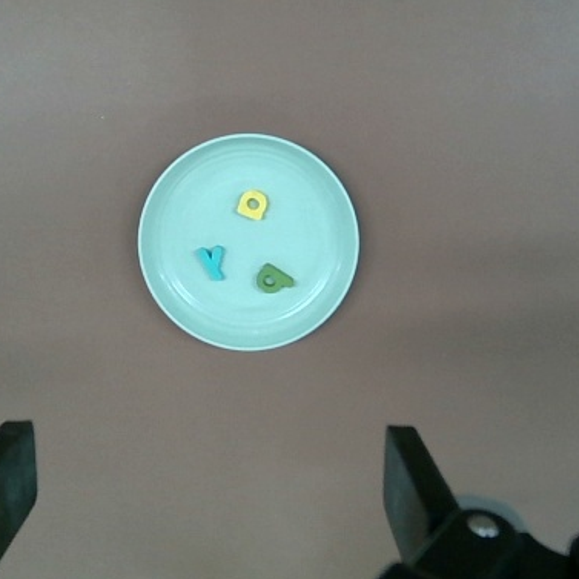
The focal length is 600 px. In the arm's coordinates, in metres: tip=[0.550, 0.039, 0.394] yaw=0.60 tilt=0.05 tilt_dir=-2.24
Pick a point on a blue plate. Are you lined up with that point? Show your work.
Blue plate: pixel (306, 234)
Going straight down, the gripper lands at: (257, 231)
Gap right in the picture ≈ 0.045 m
Gap up in the picture ≈ -0.003 m
Picture right, in the arm's axes = (cos(yaw), sin(yaw)) = (cos(0.60), sin(0.60)) = (0.825, 0.565)
Picture up, in the arm's axes = (-sin(yaw), cos(yaw)) = (-0.565, 0.825)
Move = gap right × picture right + gap up × picture up = 0.045 × (0.825, 0.565) + (-0.003) × (-0.565, 0.825) = (0.039, 0.023) m
Goal = tip + move = (0.550, 0.039) + (0.039, 0.023) = (0.589, 0.062) m
Distance to move = √(0.039² + 0.023²) = 0.045 m
Lined up (within 0.02 m)? 0.045 ≥ 0.02, so no
